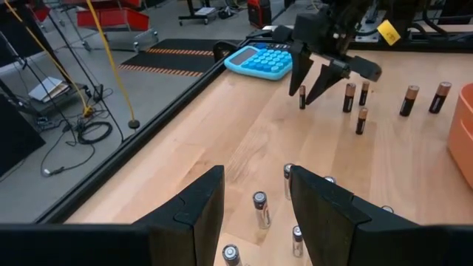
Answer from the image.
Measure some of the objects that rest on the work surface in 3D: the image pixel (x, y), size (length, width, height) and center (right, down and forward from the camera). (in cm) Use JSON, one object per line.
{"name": "silver battery", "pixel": [259, 198], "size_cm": [1.3, 1.3, 5.0], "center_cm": [2.8, 8.6, 25.6]}

